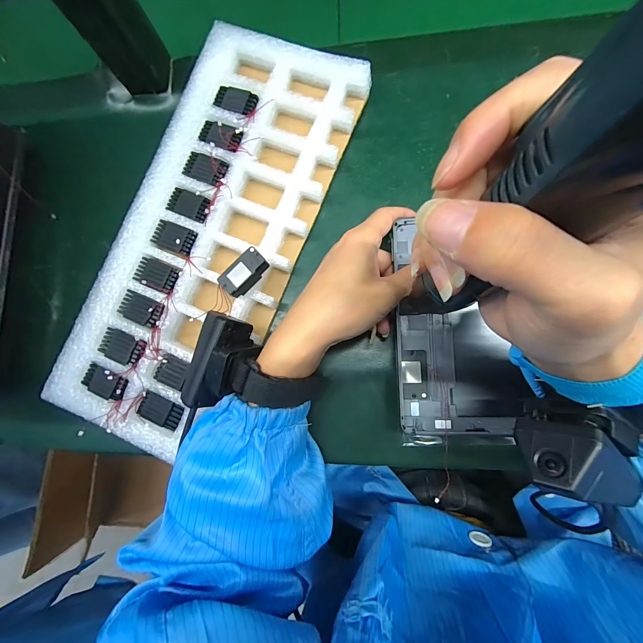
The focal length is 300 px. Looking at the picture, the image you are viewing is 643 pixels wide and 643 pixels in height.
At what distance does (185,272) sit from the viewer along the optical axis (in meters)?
0.255

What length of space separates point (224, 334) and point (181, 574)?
16.1 cm

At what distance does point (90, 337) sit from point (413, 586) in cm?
34.0

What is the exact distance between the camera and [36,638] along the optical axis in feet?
1.037

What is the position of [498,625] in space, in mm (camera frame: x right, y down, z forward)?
(128, 220, 217)

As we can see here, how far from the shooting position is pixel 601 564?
0.211m

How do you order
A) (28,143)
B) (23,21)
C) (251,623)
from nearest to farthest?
(251,623) < (28,143) < (23,21)

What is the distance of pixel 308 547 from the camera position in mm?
216

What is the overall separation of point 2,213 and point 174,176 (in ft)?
0.545

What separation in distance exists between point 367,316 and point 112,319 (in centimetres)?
22.3

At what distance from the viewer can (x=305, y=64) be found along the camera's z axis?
26.6 centimetres

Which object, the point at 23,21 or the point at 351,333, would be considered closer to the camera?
the point at 351,333

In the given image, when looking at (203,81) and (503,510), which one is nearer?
(203,81)

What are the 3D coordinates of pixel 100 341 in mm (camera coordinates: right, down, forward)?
(-196, 18, 265)

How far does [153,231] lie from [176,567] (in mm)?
261

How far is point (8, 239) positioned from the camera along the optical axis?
0.936 feet

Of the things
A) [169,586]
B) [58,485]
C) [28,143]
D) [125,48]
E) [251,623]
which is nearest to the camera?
[251,623]

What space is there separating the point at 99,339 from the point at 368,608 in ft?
0.961

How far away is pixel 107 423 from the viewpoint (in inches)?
9.75

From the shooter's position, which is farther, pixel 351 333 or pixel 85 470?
pixel 85 470

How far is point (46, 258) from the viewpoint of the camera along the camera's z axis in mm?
314

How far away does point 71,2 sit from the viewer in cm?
22.4

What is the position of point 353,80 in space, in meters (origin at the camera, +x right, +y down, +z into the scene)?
(0.028, -0.210, 0.260)
